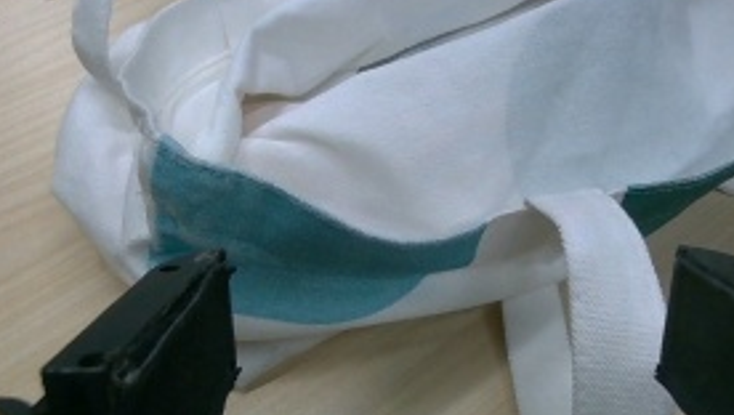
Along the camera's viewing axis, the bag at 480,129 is 19 cm out.
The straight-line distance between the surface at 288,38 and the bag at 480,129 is 8 cm.
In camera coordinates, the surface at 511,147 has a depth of 19 cm.
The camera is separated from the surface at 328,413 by 19 cm.
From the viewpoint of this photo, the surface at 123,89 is 19 cm away.
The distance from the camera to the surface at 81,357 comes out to 7 cm.
